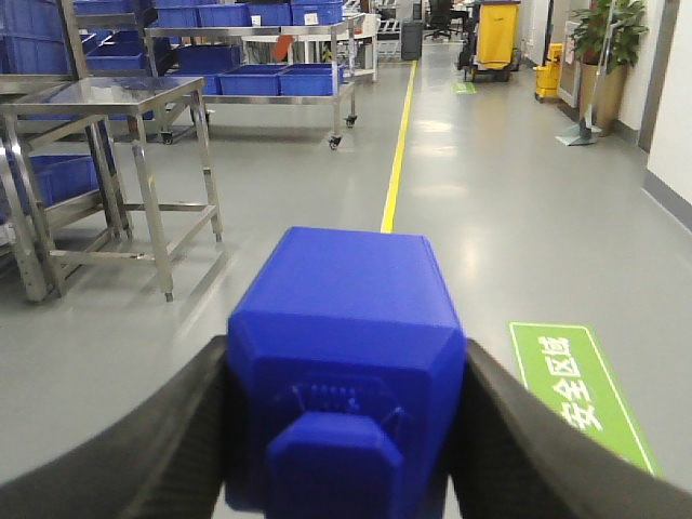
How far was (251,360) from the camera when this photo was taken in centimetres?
9.2

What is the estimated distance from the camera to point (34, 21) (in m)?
2.175

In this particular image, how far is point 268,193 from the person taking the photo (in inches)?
128.52

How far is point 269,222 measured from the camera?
284.2cm

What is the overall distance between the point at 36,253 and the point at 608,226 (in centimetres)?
255.6

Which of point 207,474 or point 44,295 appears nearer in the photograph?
point 207,474

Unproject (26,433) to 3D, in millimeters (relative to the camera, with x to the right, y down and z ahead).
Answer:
(-895, 529, 1511)

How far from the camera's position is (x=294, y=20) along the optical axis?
397.3cm

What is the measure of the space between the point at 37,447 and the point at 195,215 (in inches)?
64.86

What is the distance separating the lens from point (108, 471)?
6.8 cm

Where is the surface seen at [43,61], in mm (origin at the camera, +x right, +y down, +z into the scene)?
(-1256, -757, 2240)

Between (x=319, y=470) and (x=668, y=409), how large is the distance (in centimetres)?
175.2

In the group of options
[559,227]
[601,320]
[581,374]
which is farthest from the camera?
[559,227]

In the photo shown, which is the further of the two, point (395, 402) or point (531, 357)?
point (531, 357)

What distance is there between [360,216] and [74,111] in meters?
1.485

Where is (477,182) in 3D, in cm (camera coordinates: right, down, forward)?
(80.2, -37.9, 331.9)

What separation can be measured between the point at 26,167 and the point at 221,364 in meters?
2.197

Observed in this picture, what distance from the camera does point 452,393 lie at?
100 millimetres

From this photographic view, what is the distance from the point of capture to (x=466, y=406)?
10.2 centimetres

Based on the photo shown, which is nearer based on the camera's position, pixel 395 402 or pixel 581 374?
pixel 395 402

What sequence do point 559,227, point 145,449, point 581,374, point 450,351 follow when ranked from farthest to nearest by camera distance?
point 559,227 > point 581,374 > point 450,351 > point 145,449

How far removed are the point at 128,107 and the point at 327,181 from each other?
5.744ft

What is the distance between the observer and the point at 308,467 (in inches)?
3.30
